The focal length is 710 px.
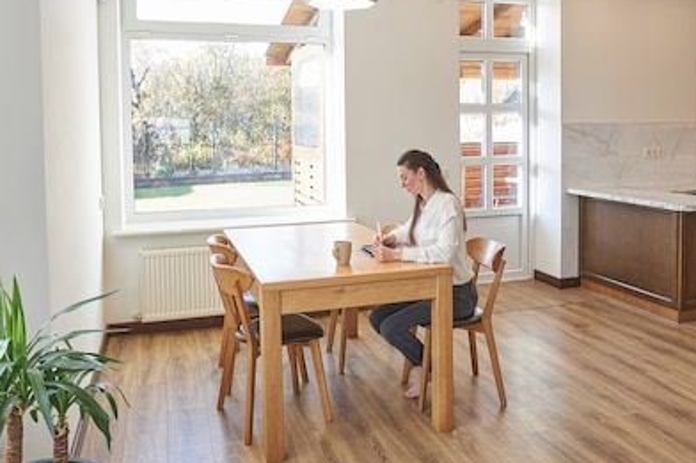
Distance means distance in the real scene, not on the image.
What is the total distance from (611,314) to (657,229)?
0.75 m

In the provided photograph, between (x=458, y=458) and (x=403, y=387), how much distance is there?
907 mm

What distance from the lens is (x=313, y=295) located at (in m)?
3.22

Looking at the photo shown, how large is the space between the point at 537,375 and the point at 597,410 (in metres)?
0.58

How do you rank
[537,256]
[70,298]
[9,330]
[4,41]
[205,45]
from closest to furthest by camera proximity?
[9,330] → [4,41] → [70,298] → [205,45] → [537,256]

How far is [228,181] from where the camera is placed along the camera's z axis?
228 inches

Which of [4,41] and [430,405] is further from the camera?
[430,405]

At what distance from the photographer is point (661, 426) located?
3.41 meters

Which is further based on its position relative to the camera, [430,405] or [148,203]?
[148,203]

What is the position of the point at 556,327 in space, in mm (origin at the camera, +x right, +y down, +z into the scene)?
(1541, 707, 5166)

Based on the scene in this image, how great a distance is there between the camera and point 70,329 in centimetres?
345

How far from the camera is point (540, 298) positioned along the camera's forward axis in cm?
602

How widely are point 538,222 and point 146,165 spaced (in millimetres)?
3544

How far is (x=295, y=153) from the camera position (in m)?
5.94

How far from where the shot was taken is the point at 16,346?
2.12 meters

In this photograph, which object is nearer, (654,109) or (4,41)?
(4,41)

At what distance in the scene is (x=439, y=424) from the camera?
11.4ft

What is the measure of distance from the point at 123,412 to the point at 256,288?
47.3 inches

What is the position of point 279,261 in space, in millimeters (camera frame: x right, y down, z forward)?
(-339, 149, 3595)

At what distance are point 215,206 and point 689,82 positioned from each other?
179 inches

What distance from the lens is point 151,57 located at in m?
5.52

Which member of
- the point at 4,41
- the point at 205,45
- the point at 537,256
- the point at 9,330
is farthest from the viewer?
the point at 537,256

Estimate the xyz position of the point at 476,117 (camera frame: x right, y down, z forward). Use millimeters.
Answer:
(1190, -1050, 6440)
